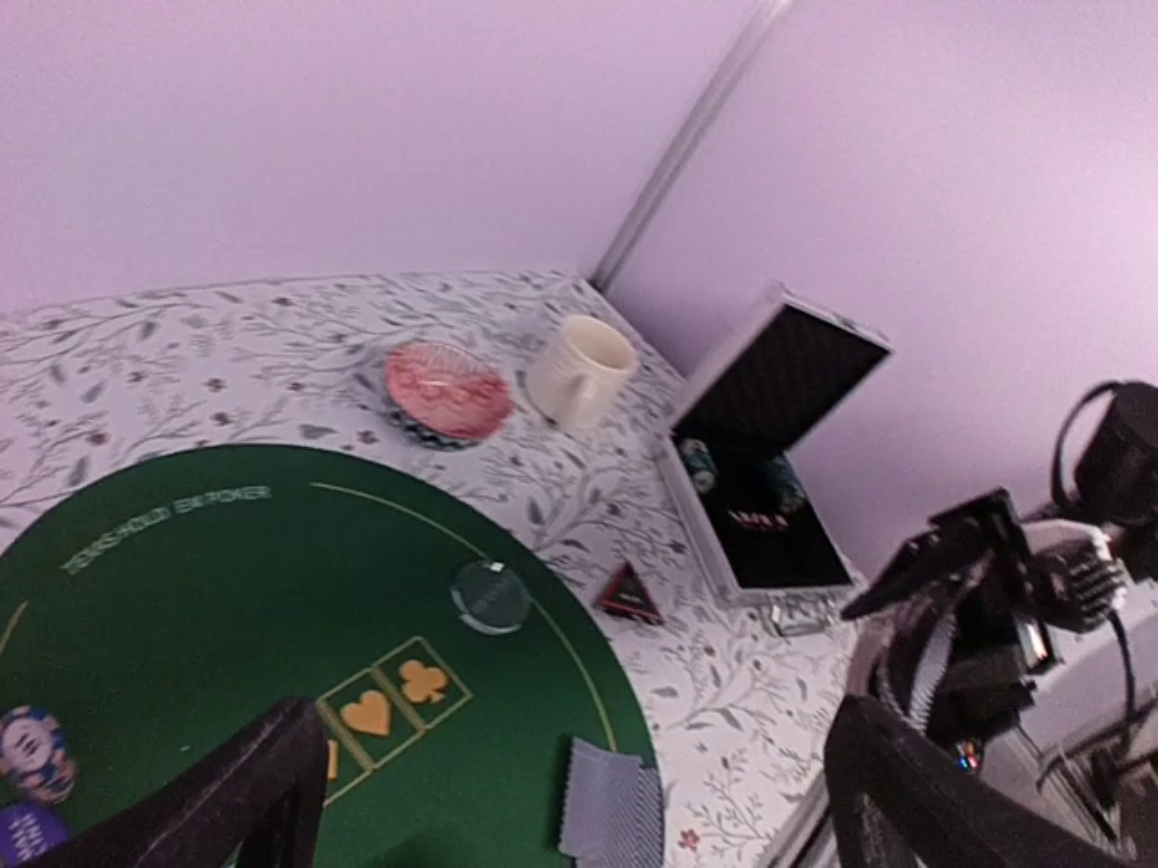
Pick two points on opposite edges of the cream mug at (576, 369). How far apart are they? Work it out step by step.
Physical size ≈ 8.7 cm
Edges: (546, 347), (614, 398)
Size in pixels = √((614 − 546)² + (398 − 347)²) = 85 px
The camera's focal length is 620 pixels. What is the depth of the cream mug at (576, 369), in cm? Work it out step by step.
Depth = focal length × physical size ÷ size in pixels = 620 × 8.7 ÷ 85 = 63.5 cm
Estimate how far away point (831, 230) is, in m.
0.74
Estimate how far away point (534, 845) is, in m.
0.33
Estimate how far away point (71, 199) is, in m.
0.37
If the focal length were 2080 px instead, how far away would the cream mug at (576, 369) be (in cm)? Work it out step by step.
Depth = focal length × physical size ÷ size in pixels = 2080 × 8.7 ÷ 85 = 212.9 cm
